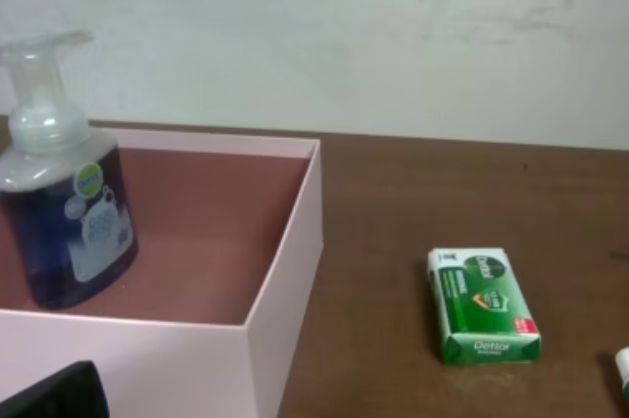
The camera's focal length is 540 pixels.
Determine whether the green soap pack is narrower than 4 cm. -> No.
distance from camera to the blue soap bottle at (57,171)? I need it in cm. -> About 32 cm.
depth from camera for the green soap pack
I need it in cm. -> About 31 cm.
